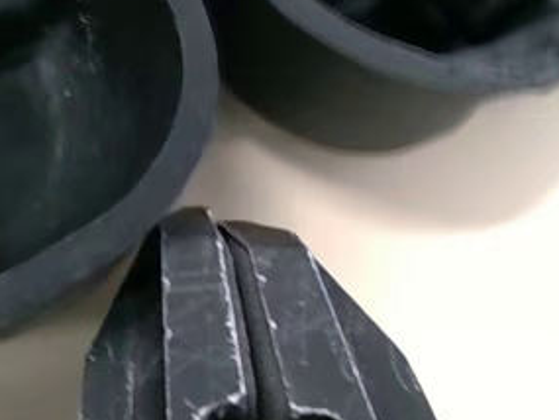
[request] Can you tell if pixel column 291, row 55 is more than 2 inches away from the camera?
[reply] yes
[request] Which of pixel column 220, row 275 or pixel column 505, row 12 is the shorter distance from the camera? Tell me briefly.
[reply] Going with pixel column 220, row 275.
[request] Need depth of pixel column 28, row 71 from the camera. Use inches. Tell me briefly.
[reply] Close to 4.0 inches.
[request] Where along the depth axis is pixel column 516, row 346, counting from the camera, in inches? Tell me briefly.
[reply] Depth: 4.6 inches.
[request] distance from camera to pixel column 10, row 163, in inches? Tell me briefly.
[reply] About 3.8 inches.
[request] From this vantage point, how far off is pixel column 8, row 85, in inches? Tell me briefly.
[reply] Depth: 4.0 inches.
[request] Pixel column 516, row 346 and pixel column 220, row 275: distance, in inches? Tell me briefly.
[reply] Straight line: 2.2 inches.
